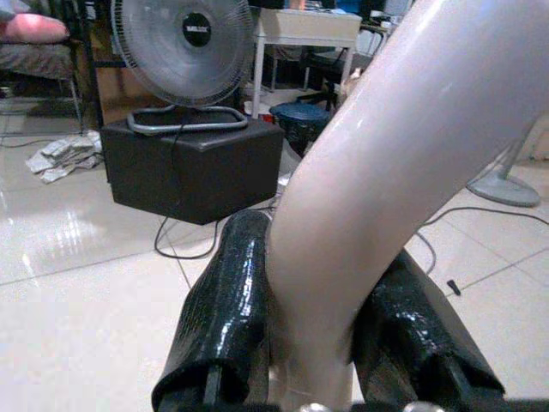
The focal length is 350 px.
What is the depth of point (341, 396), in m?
0.078
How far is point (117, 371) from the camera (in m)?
0.713
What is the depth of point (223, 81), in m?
1.046
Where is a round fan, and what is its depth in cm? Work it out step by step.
Position in the image: (185, 47)
Endpoints: (122, 53), (250, 53)
Apparent size = 250 - 122 = 128 px
Actual size ≈ 37.1 cm
Depth = focal length · actual size / apparent size = 350 · 37.1 / 128 = 101.4 cm
